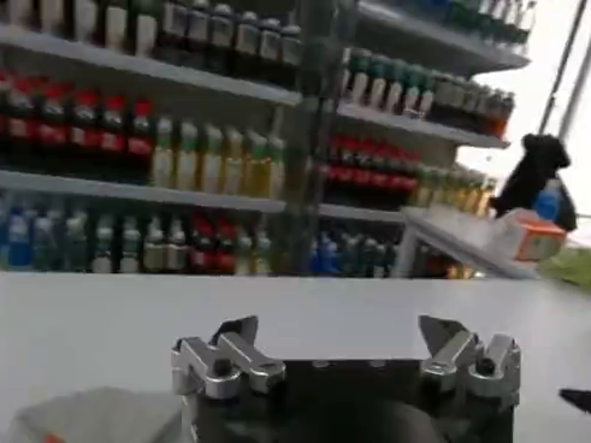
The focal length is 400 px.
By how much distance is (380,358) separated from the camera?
0.432 meters

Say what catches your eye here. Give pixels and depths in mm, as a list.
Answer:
- shirt (88, 417): 291 mm

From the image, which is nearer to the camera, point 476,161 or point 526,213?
point 526,213

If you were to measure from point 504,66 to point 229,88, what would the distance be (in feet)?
3.876

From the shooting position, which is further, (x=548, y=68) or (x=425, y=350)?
(x=548, y=68)

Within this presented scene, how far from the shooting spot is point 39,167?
3.598ft

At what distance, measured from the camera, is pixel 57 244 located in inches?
45.30

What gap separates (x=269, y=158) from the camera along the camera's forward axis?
4.319ft

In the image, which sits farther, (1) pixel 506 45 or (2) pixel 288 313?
(1) pixel 506 45

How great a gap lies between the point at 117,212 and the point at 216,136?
453 mm

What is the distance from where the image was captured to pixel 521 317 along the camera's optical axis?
61.7 centimetres

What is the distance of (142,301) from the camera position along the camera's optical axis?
1.491 ft

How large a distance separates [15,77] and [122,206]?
1.541 feet

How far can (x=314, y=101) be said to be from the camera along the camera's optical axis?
1.193 meters

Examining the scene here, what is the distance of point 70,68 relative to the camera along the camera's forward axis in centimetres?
131.5

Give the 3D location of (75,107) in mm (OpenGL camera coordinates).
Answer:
(-597, 309, -1103)

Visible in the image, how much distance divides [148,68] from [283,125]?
0.626 metres

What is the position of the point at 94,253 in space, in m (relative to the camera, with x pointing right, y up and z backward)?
(-0.600, -0.096, -1.214)
